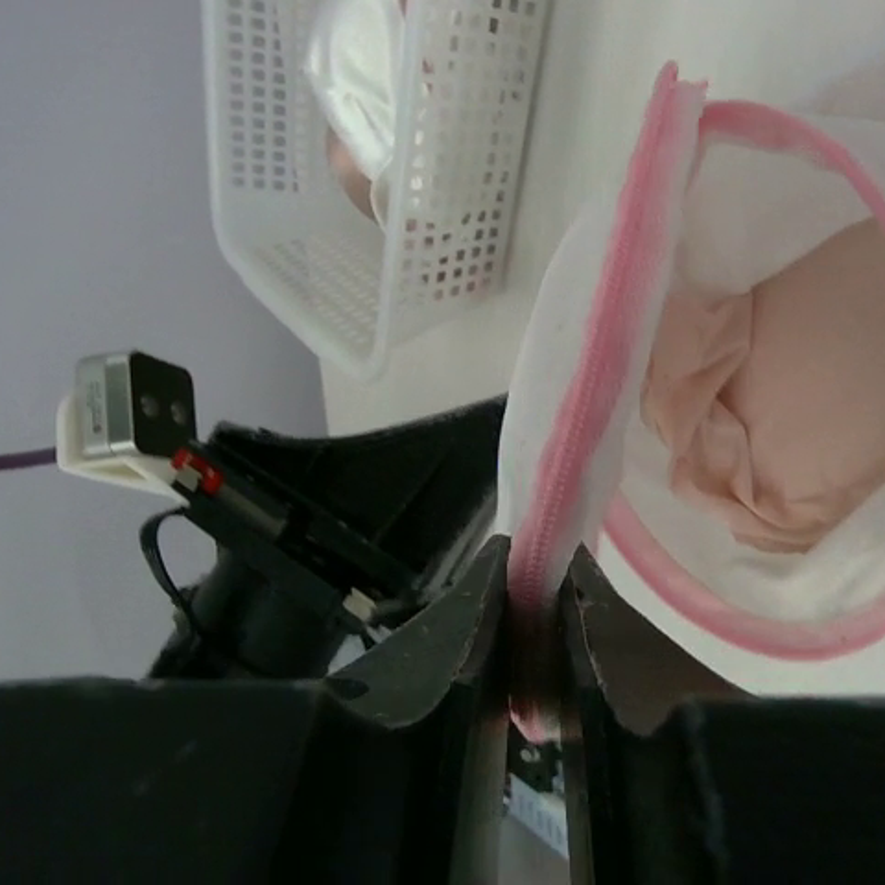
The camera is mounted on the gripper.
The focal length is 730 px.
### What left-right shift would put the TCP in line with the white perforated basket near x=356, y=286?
left: 12.5cm

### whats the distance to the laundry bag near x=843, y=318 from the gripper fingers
18.1cm

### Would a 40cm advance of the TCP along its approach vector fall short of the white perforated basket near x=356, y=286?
no

